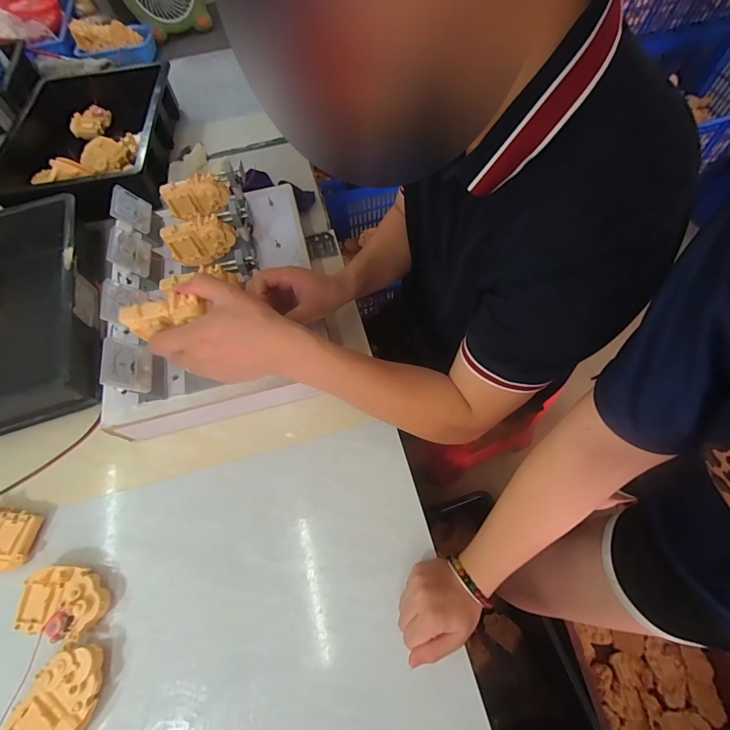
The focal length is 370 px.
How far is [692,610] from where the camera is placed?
419mm

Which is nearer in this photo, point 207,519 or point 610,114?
point 610,114

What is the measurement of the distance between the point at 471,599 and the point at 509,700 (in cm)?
77.0

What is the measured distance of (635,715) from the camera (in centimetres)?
89.3

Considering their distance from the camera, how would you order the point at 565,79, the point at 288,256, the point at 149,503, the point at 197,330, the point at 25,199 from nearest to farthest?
the point at 565,79 < the point at 197,330 < the point at 149,503 < the point at 288,256 < the point at 25,199

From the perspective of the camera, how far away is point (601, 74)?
277mm

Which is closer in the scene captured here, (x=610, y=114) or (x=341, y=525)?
(x=610, y=114)

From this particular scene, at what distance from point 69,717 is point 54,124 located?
116.1cm

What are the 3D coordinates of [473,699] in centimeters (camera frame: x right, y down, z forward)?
(11.6, 35.8, 39.2)

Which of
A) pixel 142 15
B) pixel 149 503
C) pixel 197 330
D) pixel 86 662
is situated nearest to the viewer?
pixel 197 330

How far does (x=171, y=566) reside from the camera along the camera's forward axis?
46.1 cm

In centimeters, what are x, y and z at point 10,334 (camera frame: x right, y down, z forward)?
(-64.6, -5.6, 66.8)

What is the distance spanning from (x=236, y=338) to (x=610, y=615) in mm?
616

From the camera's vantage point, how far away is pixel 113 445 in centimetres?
53.7

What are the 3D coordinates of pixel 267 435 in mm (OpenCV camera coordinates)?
(-143, 103, 536)

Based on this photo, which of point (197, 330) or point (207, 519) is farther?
point (207, 519)

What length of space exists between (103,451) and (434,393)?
485 millimetres

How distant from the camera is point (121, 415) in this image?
49.1 centimetres

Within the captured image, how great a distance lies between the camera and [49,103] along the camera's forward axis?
862 millimetres

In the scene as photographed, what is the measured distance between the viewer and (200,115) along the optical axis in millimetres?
971

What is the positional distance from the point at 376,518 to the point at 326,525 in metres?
0.066

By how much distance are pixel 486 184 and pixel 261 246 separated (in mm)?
403

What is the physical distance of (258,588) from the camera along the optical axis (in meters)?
0.447
